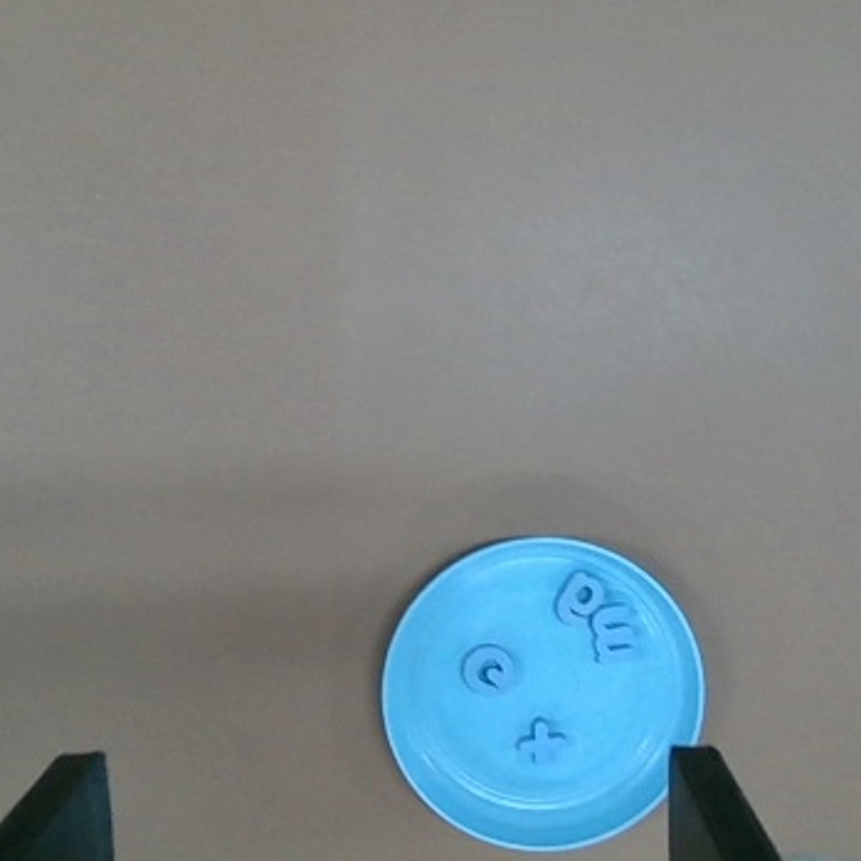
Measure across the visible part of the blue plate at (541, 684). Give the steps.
Actual span ≈ 19.6 cm
Edge pixels: (463, 827), (621, 556)
Span in pixels = sqrt((621 - 463)^2 + (827 - 556)^2) = 314 px
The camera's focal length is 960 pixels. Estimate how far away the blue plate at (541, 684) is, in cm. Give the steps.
Depth = focal length * actual span / span in pixels = 960 * 19.6 / 314 = 59.9 cm
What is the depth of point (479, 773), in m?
0.605
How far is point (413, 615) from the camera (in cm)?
58.3
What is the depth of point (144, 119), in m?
0.587
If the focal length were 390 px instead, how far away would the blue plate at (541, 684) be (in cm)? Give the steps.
Depth = focal length * actual span / span in pixels = 390 * 19.6 / 314 = 24.3 cm
